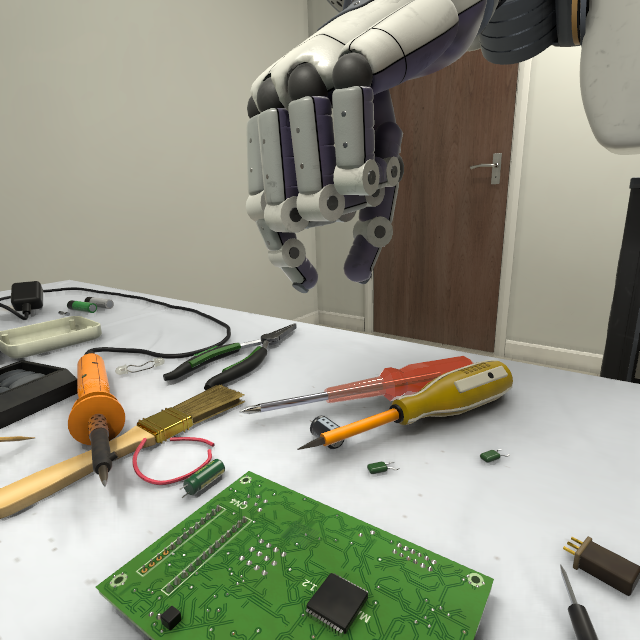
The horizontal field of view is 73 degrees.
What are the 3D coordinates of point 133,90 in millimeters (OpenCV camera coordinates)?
(-792, -974, 1835)

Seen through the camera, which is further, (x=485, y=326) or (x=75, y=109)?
(x=485, y=326)

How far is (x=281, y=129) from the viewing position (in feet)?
0.603

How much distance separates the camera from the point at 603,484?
0.228m

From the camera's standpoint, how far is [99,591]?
161 mm

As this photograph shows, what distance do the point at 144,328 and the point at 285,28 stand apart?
2.594 metres

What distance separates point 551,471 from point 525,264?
2.254 meters

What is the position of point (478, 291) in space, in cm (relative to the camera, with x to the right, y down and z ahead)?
(89.2, -16.0, 243.3)

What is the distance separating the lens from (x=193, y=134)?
210.1 cm

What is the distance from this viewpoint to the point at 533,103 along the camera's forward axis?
6.754 feet

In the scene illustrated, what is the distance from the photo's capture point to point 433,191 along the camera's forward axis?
2.444 m

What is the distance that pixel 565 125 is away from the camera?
78.98 inches

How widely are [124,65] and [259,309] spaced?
1.383 m

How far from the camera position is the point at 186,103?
2.047 m

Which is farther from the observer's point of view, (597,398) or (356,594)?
(597,398)

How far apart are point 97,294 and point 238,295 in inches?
69.39

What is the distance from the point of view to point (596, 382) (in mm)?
346

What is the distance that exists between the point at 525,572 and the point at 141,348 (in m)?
0.403

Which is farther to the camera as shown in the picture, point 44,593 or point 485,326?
point 485,326

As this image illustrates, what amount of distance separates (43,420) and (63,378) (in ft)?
0.141

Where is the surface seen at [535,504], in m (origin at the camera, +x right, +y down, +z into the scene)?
(0.108, 0.092, 0.216)

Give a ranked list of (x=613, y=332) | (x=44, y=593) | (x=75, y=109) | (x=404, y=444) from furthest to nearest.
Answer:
(x=75, y=109)
(x=613, y=332)
(x=404, y=444)
(x=44, y=593)

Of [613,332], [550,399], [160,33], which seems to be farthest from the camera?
[160,33]
